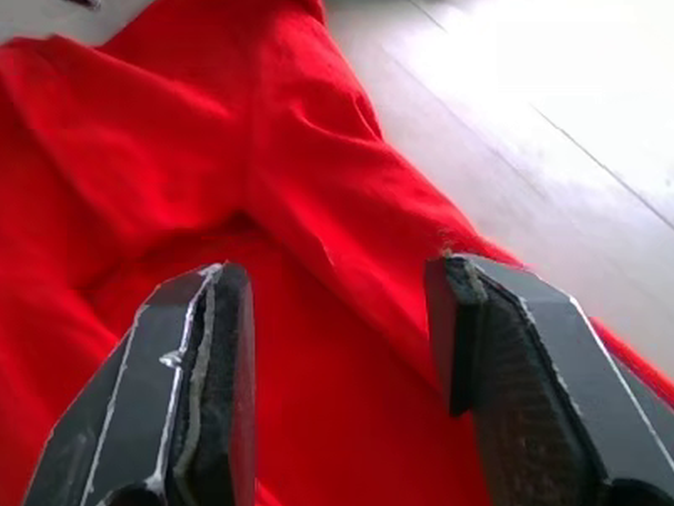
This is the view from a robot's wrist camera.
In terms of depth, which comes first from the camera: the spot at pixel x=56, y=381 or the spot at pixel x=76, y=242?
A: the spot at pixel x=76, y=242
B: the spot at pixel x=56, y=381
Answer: B
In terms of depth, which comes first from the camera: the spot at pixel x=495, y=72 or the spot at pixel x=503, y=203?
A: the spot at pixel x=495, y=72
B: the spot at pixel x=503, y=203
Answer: B
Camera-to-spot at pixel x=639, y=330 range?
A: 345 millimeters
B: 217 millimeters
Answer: B
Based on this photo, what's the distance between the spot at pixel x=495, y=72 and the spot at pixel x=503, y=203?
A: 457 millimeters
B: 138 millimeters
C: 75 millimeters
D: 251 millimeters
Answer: C
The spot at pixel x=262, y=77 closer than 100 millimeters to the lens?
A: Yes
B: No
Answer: B
